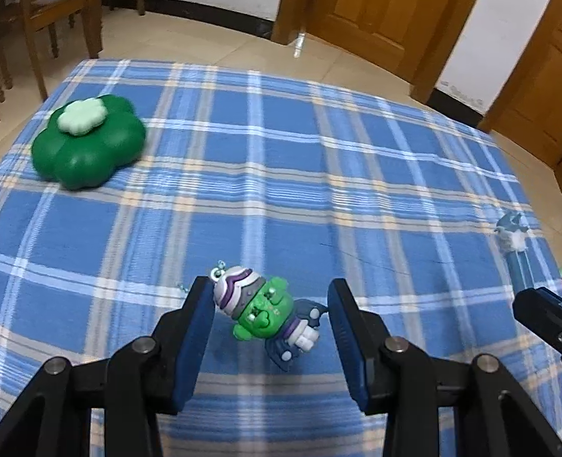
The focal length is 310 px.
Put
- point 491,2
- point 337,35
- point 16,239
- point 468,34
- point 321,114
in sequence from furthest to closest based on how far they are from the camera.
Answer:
point 337,35 > point 468,34 > point 491,2 > point 321,114 > point 16,239

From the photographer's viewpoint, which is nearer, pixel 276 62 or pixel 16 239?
pixel 16 239

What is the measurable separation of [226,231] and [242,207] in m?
0.023

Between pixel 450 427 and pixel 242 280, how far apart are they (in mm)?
168

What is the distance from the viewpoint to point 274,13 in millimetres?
1516

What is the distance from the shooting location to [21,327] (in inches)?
5.14

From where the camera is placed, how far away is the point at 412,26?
1459mm

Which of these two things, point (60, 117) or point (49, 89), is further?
point (49, 89)

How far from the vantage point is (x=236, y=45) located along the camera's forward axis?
153.4cm

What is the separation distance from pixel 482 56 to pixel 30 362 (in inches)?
75.42

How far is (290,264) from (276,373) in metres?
0.069

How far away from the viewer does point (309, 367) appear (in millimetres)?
162

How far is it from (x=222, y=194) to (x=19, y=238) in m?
0.153

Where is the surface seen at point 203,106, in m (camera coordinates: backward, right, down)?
(-0.269, -0.072, -0.113)

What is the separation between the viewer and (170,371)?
71mm

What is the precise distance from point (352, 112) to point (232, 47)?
4.985 ft

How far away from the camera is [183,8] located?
5.319ft

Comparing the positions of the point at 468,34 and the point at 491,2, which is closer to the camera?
the point at 491,2

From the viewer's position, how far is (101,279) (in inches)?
6.41

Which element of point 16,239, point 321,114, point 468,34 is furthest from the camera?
point 468,34

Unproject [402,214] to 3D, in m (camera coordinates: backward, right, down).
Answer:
(-0.242, 0.099, -0.010)

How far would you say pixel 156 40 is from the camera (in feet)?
4.759

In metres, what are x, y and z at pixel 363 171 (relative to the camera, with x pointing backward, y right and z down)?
(-0.261, 0.071, -0.048)
